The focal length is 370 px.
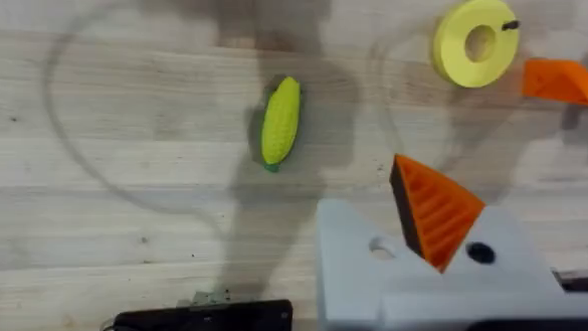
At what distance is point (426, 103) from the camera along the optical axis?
15.70 inches

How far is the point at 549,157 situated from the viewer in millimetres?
443

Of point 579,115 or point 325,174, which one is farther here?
point 579,115

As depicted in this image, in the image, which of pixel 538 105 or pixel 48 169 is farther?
pixel 538 105

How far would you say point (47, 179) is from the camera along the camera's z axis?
1.142 feet

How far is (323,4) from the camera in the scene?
0.36 m

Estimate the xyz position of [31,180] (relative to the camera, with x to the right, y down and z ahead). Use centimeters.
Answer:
(-24.4, 1.4, 34.6)

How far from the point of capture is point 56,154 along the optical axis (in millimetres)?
345

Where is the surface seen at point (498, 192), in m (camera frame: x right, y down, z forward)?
(0.250, 0.033, 0.442)

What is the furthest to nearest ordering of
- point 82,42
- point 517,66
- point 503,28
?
point 517,66 → point 503,28 → point 82,42

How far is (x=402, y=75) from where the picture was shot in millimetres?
387

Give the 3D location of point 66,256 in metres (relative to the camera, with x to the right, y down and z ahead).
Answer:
(-0.225, 0.090, 0.367)

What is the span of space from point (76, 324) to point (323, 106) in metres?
0.34

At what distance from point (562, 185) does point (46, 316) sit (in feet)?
2.01

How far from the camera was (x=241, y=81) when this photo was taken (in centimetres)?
36.0

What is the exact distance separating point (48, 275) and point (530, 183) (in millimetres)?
550

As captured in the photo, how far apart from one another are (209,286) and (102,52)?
0.844ft

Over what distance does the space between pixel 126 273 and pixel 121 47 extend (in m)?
0.22

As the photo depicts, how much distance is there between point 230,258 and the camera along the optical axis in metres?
0.40

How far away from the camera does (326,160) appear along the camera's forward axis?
0.40 metres

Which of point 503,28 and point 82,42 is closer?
point 82,42

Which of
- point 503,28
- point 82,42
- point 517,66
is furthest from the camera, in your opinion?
point 517,66

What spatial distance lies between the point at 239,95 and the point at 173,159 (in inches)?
3.60
